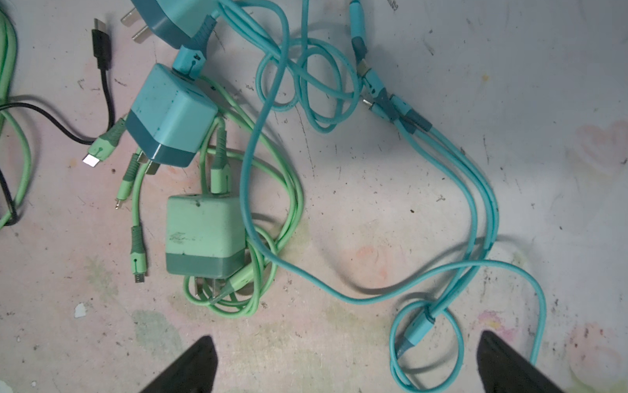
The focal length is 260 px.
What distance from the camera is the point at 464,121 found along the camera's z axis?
0.536 ft

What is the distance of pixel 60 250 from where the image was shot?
22.6cm

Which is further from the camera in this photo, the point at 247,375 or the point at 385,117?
the point at 247,375

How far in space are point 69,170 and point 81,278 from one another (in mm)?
78

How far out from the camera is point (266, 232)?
7.19 inches

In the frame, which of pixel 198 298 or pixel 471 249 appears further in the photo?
pixel 198 298

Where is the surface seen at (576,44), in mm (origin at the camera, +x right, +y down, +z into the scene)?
(165, -90, 148)

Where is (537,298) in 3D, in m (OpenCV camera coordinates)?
(0.151, 0.064, 0.161)

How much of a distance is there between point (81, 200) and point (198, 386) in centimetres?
19.9

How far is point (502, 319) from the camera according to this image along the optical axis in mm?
167

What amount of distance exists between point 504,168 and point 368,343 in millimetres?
146

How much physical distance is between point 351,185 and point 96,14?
0.215 m

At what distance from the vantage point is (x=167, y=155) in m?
0.172

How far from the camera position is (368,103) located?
17.0cm

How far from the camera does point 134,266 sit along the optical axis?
0.207m

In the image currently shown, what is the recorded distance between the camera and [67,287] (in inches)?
8.95

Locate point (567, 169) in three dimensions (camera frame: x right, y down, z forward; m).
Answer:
(0.165, -0.017, 0.153)

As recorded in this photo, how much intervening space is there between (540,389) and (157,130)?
0.197m

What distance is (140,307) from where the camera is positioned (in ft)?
0.712

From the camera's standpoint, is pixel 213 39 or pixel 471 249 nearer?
pixel 471 249

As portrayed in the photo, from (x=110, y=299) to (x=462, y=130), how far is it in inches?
11.14
